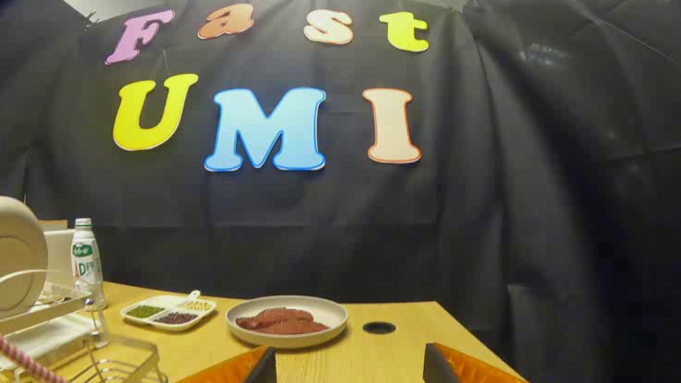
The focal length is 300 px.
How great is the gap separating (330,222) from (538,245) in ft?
1.93

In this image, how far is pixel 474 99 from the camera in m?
0.92

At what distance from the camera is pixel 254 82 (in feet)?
2.89

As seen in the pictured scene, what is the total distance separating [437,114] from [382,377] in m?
0.86

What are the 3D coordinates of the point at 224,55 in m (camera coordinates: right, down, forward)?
(-0.398, -0.550, 0.892)

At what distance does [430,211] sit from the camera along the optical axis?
856 mm

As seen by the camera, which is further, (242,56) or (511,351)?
(242,56)

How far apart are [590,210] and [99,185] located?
4.663 feet

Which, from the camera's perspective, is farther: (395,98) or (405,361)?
(395,98)

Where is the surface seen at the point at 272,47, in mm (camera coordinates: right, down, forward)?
(-235, -576, 915)

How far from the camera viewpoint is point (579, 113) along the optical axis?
0.57 m

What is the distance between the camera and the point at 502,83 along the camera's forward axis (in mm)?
865

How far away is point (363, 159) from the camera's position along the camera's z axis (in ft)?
2.85

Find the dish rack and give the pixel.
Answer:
(34,331)

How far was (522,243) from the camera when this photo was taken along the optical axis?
73.5 centimetres

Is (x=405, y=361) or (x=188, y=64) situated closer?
(x=405, y=361)

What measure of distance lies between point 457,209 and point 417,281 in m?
0.28

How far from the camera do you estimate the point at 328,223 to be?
820 millimetres
